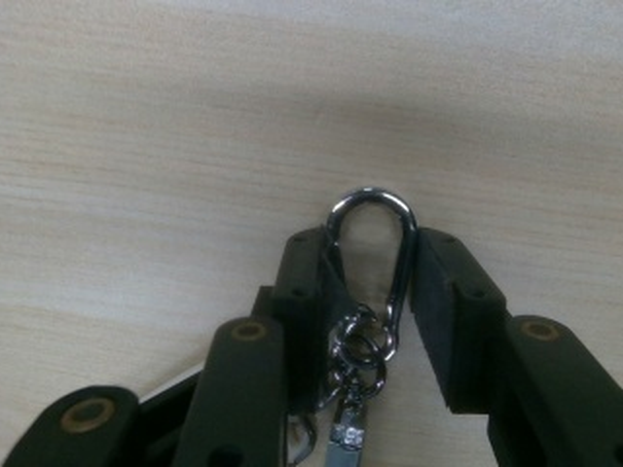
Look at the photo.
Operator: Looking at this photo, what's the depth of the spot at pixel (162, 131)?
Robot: I'd say 10.7 cm.
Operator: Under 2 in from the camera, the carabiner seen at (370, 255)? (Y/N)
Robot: N
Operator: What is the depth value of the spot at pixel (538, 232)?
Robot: 10.7 cm, roughly.
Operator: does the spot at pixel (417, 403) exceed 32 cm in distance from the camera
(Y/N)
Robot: N
